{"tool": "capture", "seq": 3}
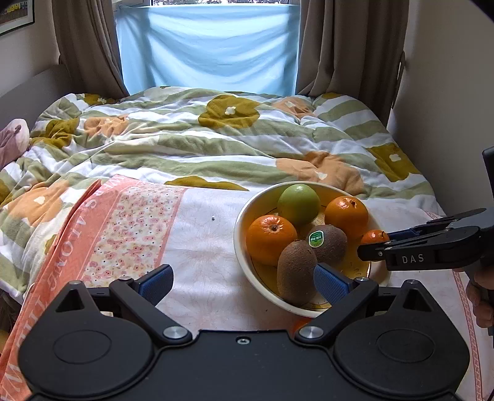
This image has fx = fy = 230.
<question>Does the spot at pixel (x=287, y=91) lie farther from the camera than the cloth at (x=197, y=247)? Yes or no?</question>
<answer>yes</answer>
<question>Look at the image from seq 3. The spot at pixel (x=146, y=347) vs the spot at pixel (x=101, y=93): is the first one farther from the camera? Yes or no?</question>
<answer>no</answer>
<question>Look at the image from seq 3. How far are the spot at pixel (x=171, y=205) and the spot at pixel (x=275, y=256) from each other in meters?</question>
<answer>0.182</answer>
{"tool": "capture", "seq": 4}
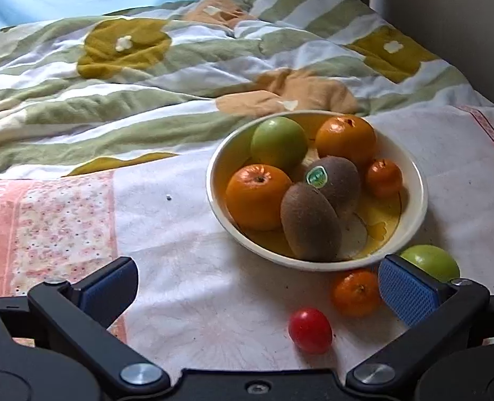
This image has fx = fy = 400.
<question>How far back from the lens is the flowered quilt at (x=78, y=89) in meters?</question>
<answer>0.861</answer>
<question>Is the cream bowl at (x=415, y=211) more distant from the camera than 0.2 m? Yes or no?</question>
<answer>yes</answer>
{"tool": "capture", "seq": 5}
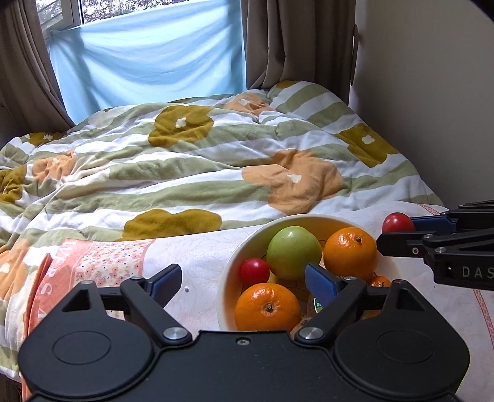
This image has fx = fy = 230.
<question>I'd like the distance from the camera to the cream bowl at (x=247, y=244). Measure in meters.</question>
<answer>0.240</answer>
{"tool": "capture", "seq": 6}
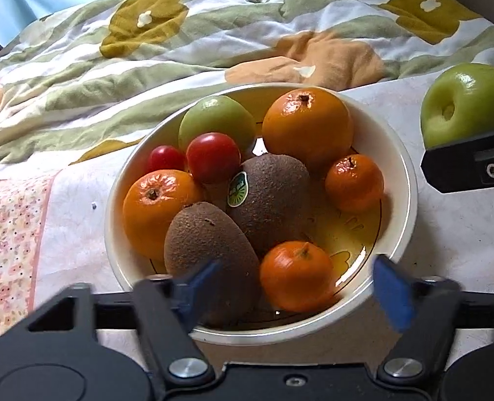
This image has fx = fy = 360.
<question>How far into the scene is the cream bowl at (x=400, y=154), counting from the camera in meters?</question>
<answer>0.216</answer>
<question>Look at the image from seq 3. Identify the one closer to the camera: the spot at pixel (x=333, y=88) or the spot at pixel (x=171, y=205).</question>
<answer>spot at pixel (x=171, y=205)</answer>
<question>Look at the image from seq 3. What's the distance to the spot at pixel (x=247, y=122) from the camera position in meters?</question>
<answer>0.834</answer>
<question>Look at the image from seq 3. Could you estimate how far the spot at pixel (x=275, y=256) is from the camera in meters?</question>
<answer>0.246</answer>
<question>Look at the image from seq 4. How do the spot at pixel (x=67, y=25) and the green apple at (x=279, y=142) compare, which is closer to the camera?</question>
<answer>green apple at (x=279, y=142)</answer>
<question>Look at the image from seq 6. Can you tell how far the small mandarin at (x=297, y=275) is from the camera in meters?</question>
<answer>0.177</answer>
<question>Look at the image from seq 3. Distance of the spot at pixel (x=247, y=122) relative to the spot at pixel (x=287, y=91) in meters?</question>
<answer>0.720</answer>
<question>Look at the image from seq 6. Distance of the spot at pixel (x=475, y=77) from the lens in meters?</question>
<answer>0.117</answer>
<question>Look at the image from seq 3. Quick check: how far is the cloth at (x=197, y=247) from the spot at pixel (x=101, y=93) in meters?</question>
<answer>1.534</answer>
